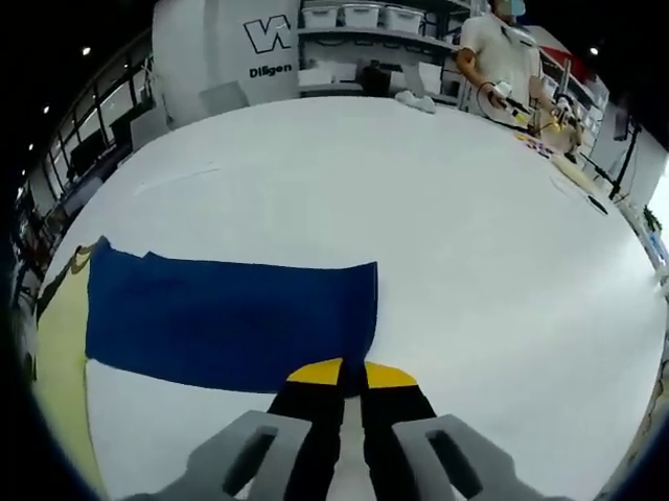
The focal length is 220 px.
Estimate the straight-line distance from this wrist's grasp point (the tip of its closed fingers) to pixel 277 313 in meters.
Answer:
0.060

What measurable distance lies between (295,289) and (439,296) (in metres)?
0.103

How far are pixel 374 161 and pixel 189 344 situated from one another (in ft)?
0.980

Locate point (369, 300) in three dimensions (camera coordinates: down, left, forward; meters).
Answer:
(0.025, -0.014, 0.137)

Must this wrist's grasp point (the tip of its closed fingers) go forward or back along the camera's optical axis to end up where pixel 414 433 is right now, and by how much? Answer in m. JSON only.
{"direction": "back", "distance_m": 0.078}

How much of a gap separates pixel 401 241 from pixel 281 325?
0.119 metres

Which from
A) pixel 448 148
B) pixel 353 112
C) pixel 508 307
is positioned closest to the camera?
pixel 508 307

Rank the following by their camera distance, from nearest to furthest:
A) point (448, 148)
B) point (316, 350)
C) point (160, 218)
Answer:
point (316, 350)
point (160, 218)
point (448, 148)

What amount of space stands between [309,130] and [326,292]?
36.9 centimetres

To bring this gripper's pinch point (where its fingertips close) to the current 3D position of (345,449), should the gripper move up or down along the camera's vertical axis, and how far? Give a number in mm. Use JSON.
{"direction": "down", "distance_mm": 48}

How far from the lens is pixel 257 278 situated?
15.1 centimetres

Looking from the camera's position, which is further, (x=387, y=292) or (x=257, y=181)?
(x=257, y=181)

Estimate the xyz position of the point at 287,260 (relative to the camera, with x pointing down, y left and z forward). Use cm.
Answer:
(-0.1, 4.7, 17.1)

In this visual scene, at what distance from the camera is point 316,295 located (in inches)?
5.49

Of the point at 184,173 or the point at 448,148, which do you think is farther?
the point at 448,148

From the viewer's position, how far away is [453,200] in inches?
9.04

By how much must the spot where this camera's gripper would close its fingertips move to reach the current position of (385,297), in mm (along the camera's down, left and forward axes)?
(-30, -16, 24)

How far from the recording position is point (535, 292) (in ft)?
0.493

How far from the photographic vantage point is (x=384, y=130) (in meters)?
0.381

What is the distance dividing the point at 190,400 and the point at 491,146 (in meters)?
0.669

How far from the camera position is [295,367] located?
111mm

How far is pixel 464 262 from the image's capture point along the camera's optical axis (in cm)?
17.2

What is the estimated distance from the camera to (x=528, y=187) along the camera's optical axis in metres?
0.285

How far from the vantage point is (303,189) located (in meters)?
0.235

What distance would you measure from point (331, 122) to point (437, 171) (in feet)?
0.914

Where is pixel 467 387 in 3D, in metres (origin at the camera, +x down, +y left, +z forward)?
(0.081, -0.077, 0.108)

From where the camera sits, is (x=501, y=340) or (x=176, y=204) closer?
(x=501, y=340)
